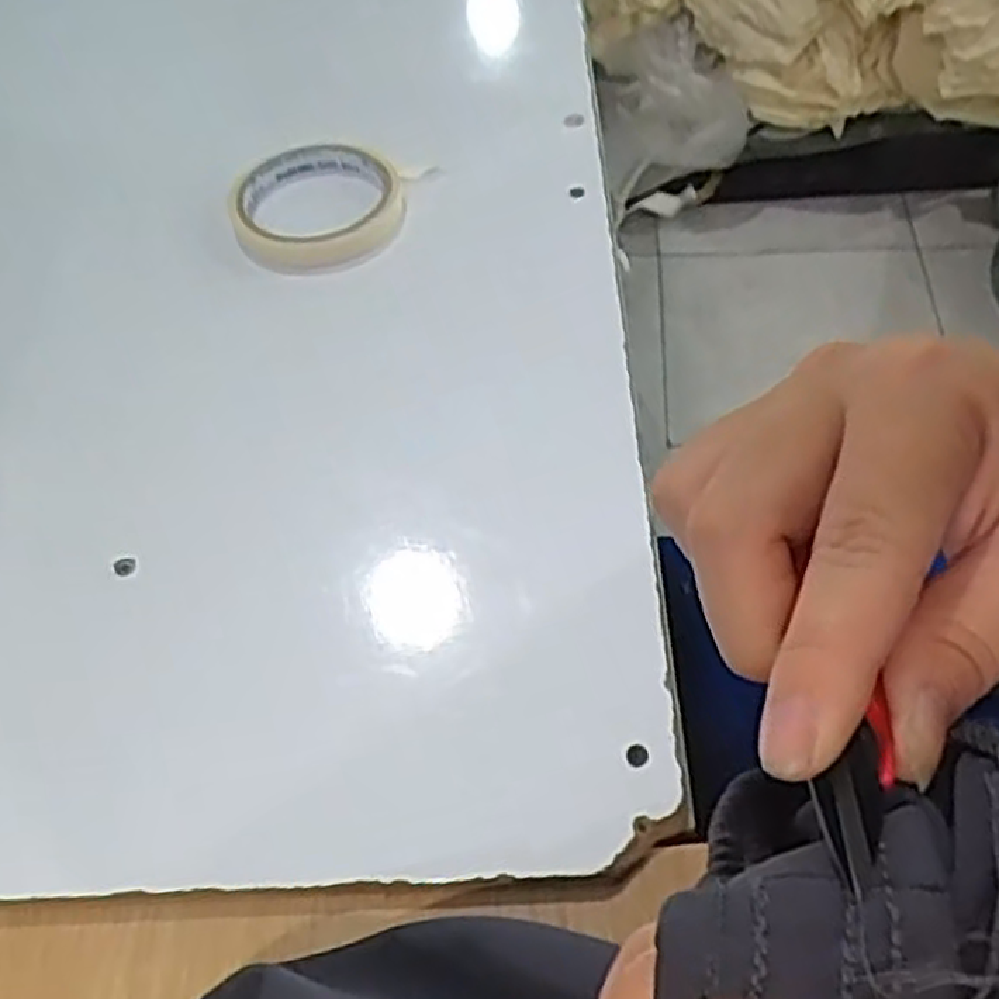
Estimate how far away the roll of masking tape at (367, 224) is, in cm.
54.9
